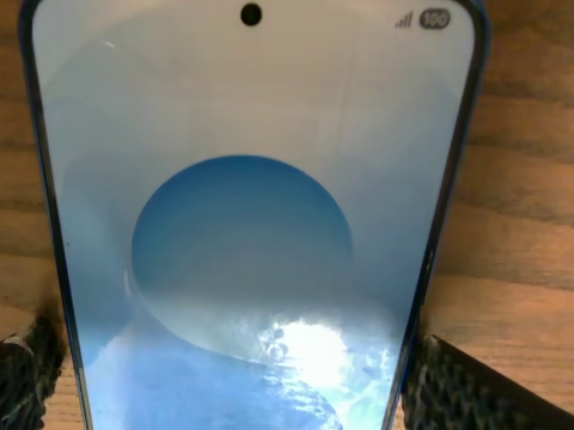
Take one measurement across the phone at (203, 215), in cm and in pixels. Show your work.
True span ≈ 7.4 cm
Edge pixels: (49, 215), (443, 215)
Apparent span = 443 − 49 = 394 px
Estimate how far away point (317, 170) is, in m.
0.069
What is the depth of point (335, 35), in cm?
6.0
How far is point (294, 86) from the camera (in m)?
0.063
